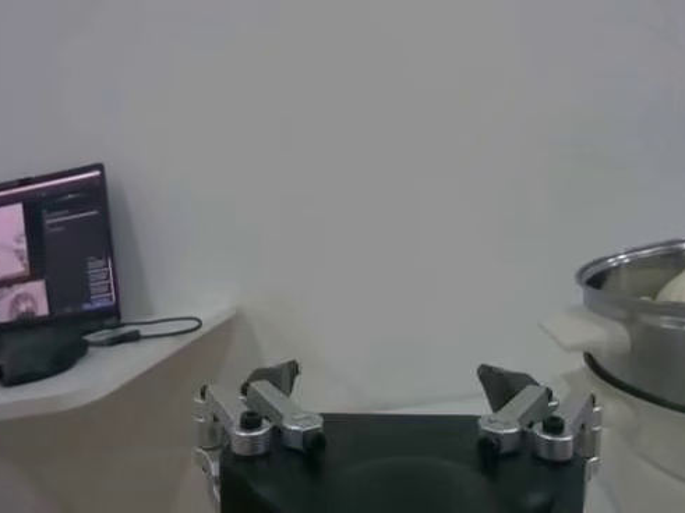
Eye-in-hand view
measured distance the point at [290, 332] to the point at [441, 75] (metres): 0.45
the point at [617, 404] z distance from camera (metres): 0.34
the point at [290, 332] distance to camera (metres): 0.74
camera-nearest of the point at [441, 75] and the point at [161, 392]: point at [441, 75]
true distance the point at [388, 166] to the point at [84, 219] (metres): 0.49
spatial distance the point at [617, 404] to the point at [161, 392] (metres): 0.71
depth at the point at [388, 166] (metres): 0.68
